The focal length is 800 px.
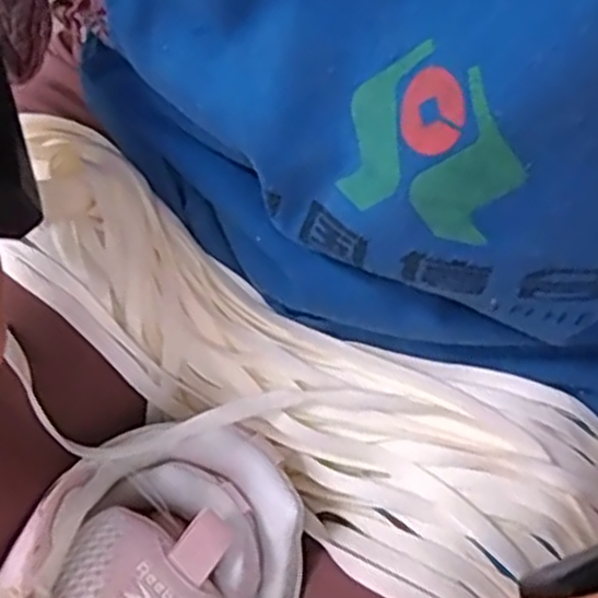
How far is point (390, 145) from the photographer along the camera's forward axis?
0.252 m

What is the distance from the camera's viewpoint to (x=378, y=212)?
263mm

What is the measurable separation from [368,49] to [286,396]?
148mm

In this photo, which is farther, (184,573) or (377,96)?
(184,573)

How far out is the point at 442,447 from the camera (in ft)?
1.112

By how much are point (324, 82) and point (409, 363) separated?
0.461 ft

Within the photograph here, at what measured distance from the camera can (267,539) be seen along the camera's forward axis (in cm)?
32.3

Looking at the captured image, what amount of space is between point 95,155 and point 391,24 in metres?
0.165

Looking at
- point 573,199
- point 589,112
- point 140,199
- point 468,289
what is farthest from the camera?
point 140,199

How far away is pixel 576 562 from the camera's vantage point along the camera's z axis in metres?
0.293

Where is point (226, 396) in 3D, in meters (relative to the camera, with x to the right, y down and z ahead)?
(-0.032, 0.043, 0.356)

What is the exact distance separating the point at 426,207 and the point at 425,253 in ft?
0.071

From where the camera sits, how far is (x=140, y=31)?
0.942ft

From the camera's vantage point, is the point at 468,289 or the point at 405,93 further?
the point at 468,289

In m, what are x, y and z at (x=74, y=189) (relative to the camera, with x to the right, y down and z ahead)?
(-0.101, -0.049, 0.354)

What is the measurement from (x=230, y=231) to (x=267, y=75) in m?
0.096

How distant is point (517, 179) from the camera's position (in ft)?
0.771

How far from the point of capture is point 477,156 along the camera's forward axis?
0.233 meters

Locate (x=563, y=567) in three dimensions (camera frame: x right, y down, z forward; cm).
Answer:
(9.3, 9.5, 29.1)

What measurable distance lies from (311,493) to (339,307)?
83 millimetres

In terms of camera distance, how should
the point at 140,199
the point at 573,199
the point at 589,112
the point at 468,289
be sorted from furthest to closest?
the point at 140,199, the point at 468,289, the point at 573,199, the point at 589,112

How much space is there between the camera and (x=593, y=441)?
35.2cm

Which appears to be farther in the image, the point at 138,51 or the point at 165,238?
the point at 165,238
